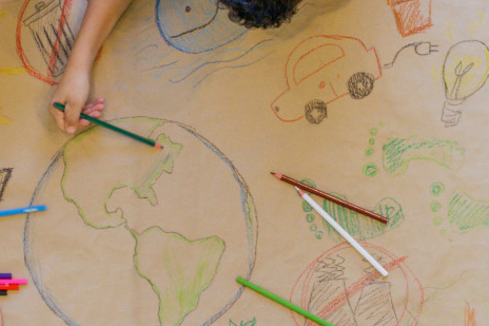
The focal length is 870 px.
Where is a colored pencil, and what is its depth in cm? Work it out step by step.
Pixel: (330, 198)
Endpoints: (270, 172), (388, 222)
Size in the image = √((388 - 270)² + (222 - 172)²) = 128 px
Real size ≈ 17.7 cm
Distance from the camera = focal length · real size / size in the image = 870 · 17.7 / 128 = 120.3 cm
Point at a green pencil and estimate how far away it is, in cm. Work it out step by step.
Pixel: (114, 128)
Endpoints: (54, 103), (161, 146)
Size in the image = √((161 - 54)² + (146 - 103)²) = 115 px
Real size ≈ 16.0 cm
Distance from the camera = focal length · real size / size in the image = 870 · 16.0 / 115 = 121.0 cm
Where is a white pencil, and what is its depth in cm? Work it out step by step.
Pixel: (344, 234)
Endpoints: (300, 192), (388, 275)
Size in the image = √((388 - 300)² + (275 - 192)²) = 121 px
Real size ≈ 16.7 cm
Distance from the camera = focal length · real size / size in the image = 870 · 16.7 / 121 = 120.1 cm
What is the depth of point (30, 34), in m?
1.22
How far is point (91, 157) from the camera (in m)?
1.21
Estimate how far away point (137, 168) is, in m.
1.21
